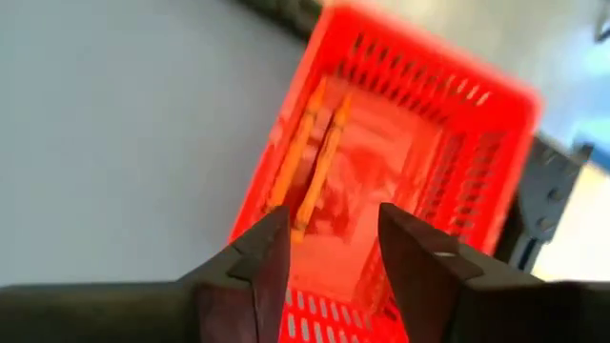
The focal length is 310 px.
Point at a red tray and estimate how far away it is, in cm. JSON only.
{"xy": [433, 149], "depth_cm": 19.7}
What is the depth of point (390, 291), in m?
0.189
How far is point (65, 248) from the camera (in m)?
0.162
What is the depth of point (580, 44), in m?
0.229
